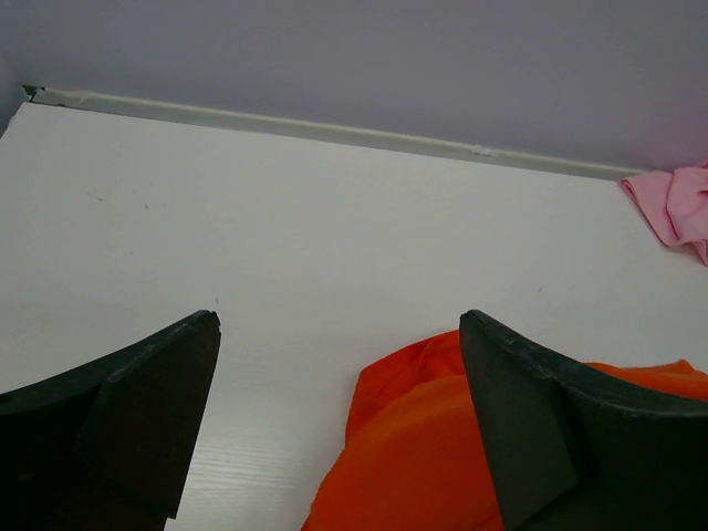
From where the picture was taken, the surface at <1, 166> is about 48.2 cm away.
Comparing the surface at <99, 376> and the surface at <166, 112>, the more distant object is the surface at <166, 112>.
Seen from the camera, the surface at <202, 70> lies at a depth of 53.7 cm.
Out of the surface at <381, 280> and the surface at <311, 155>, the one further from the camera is the surface at <311, 155>.
